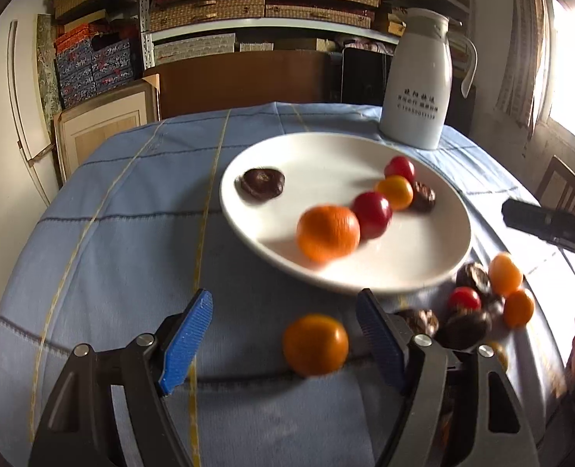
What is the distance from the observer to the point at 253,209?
22.2cm

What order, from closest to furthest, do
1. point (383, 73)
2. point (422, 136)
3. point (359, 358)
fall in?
point (359, 358), point (422, 136), point (383, 73)

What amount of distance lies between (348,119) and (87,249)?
1.743 feet

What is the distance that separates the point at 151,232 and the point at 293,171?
0.176 metres

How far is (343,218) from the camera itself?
0.525 ft

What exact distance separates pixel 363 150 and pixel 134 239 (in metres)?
0.307

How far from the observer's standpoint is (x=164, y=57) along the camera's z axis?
785 millimetres

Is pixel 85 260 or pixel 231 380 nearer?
pixel 231 380

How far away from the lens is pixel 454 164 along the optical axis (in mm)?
375

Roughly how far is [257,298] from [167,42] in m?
1.222

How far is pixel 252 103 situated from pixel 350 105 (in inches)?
24.06

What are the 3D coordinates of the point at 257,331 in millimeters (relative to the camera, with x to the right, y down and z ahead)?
(-20, 66, 151)

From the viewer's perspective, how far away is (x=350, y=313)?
16.3 centimetres

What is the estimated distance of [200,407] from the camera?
10.9 cm

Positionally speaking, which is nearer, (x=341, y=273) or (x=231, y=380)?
(x=231, y=380)

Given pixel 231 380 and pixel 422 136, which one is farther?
pixel 422 136

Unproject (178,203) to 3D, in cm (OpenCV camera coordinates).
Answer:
(-12.3, -3.4, 24.8)

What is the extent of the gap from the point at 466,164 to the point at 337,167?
1.052 ft

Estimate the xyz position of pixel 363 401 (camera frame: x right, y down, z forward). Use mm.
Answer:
(47, 104, 116)

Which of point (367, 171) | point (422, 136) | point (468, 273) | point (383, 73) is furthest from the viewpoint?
point (383, 73)

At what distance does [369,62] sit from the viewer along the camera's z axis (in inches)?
34.49

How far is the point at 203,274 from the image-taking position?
0.183 metres

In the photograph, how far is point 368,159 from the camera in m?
0.306
